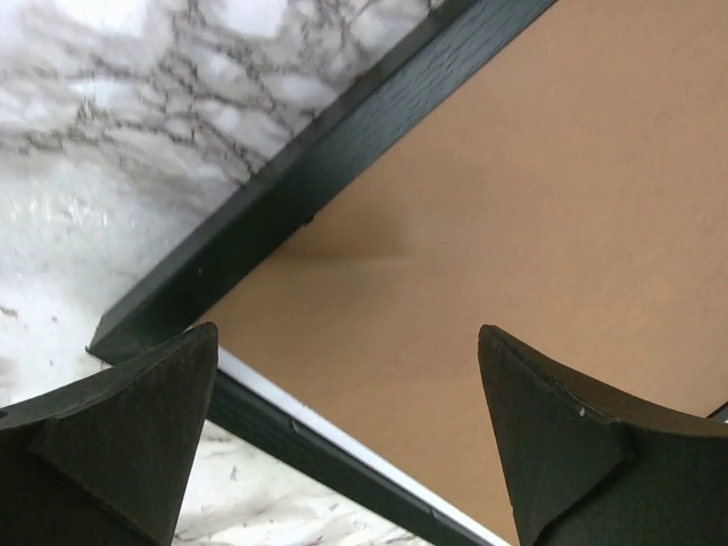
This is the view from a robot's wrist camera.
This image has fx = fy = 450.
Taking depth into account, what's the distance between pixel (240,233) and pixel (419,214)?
approximately 6.8 cm
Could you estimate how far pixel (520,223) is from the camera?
approximately 18.8 cm
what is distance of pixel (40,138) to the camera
approximately 14.2 cm
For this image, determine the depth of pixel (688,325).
approximately 25.9 cm
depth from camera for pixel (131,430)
approximately 9.4 cm
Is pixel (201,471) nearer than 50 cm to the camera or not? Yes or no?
yes
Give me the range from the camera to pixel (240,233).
approximately 15.6 cm
